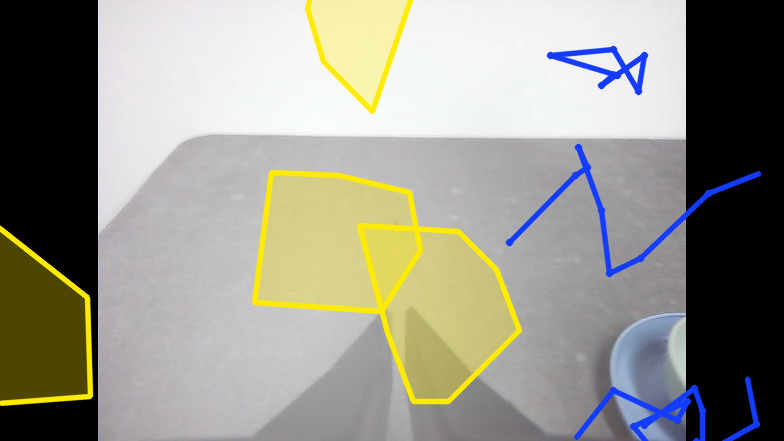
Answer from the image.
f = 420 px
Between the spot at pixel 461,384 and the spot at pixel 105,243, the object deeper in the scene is the spot at pixel 105,243.
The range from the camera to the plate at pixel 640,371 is 34.9 cm.
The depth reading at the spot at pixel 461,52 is 68.9 cm.
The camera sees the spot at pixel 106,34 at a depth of 62.3 cm.
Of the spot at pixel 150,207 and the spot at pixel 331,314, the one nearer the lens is the spot at pixel 331,314.
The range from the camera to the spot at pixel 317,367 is 34.2 cm.
